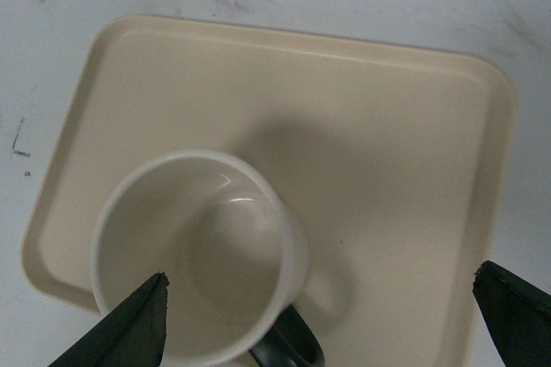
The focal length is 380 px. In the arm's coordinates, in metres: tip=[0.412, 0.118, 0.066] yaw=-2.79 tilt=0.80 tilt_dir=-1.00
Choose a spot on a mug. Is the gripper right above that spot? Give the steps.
Mug: pixel (195, 217)
Where the gripper would land: (335, 282)
Error right in the image ≈ -0.091 m
Error up in the image ≈ 0.041 m
Image right, in the arm's axes = (cos(yaw), sin(yaw)) = (cos(-2.79), sin(-2.79)) = (-0.939, -0.344)
Image up, in the arm's axes = (-sin(yaw), cos(yaw)) = (0.344, -0.939)
Move = error right * image right + error up * image up = -0.091 * (-0.939, -0.344) + 0.041 * (0.344, -0.939) = (0.100, -0.007) m
Goal = tip + move = (0.412, 0.118) + (0.100, -0.007) = (0.512, 0.111) m
Length of the move = sqrt(0.100^2 + (-0.007)^2) = 0.100 m
Lined up (within 0.02 m)? 0.100 >= 0.02, so no
